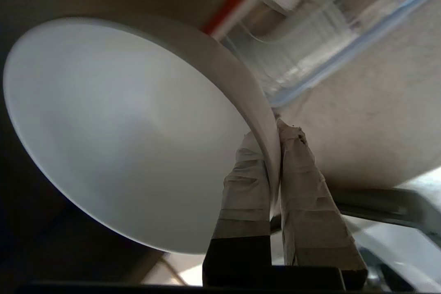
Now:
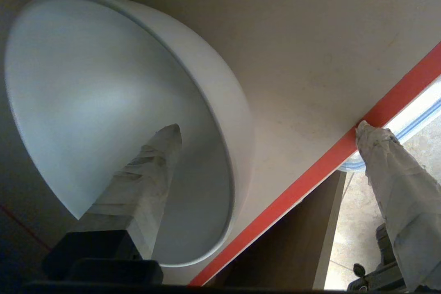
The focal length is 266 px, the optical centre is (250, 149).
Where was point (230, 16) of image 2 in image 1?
out of view
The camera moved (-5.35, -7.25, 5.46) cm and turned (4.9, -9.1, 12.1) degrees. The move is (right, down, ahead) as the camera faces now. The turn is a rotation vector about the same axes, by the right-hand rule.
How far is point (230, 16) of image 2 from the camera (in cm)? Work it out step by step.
In image 1: out of view, so can't triangulate
Estimated depth ≈ 12.0 cm
